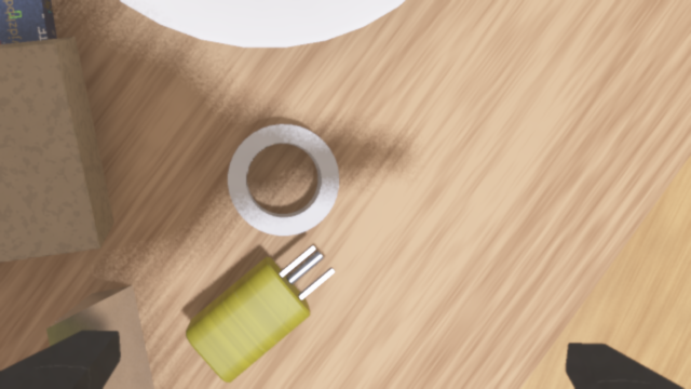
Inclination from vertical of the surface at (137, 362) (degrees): 16
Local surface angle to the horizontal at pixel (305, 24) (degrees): 28
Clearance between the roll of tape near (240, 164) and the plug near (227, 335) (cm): 0.6
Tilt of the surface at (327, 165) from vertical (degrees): 90
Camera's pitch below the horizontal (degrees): 83
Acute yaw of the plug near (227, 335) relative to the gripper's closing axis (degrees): 41
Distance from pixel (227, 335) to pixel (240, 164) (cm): 7.0
